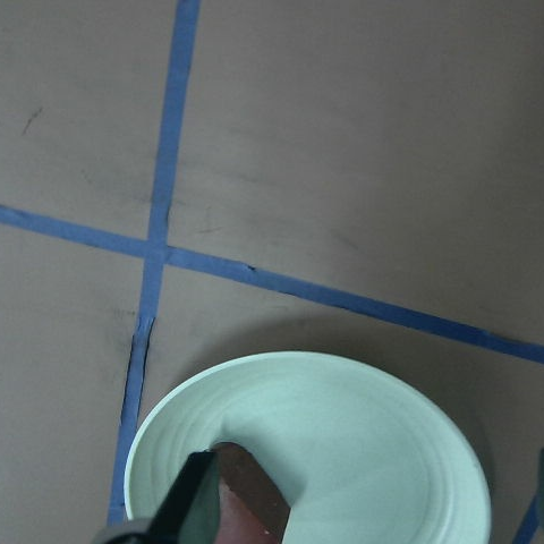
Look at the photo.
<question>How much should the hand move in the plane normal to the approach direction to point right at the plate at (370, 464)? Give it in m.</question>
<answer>right: 0.008 meters / down: 0.065 meters</answer>
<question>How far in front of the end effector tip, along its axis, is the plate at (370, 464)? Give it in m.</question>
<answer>0.133 meters</answer>
